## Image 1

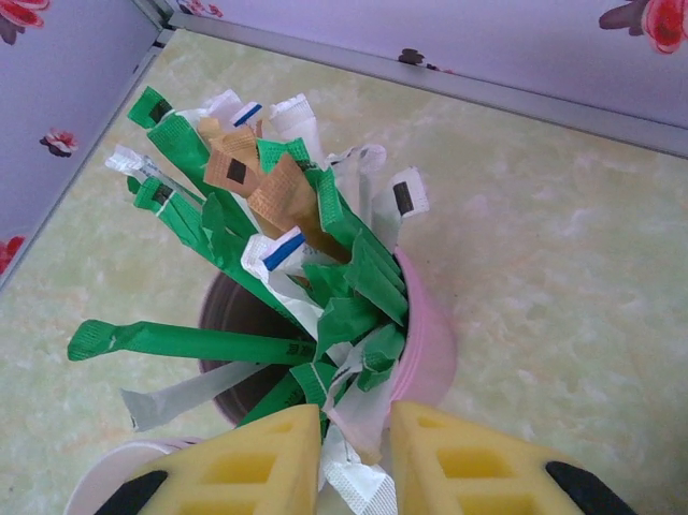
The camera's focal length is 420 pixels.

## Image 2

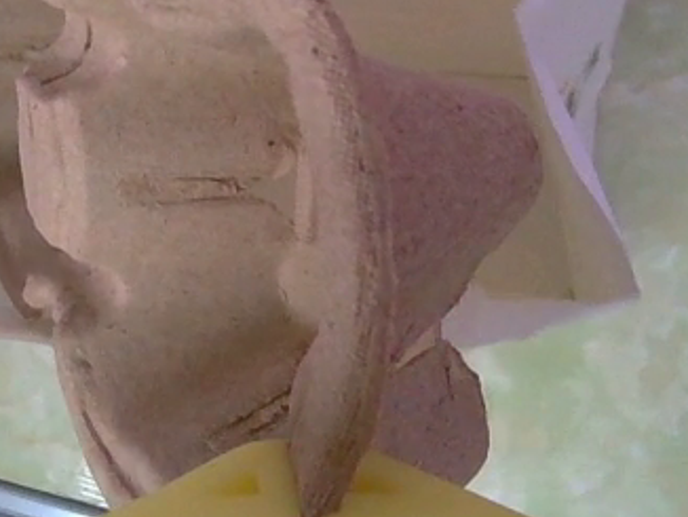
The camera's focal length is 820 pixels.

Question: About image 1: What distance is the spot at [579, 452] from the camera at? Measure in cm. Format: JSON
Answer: {"answer_cm": 26.2}

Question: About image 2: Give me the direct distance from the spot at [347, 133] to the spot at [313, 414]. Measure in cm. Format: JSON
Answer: {"answer_cm": 2.6}

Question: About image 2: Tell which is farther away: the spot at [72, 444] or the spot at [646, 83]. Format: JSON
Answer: {"answer": "spot at [72, 444]"}

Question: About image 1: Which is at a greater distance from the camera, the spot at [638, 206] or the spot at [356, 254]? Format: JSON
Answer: {"answer": "spot at [638, 206]"}

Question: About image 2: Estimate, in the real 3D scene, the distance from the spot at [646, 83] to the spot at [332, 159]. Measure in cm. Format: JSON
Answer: {"answer_cm": 36.7}

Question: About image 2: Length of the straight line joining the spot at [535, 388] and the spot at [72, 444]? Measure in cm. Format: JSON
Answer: {"answer_cm": 25.0}

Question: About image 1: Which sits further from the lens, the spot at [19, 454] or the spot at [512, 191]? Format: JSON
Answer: {"answer": "spot at [19, 454]"}

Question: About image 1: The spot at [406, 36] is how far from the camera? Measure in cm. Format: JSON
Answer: {"answer_cm": 38.4}

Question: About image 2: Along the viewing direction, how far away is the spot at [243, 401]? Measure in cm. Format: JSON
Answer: {"answer_cm": 14.3}

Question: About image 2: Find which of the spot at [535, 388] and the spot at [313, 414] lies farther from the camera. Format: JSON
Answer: {"answer": "spot at [535, 388]"}

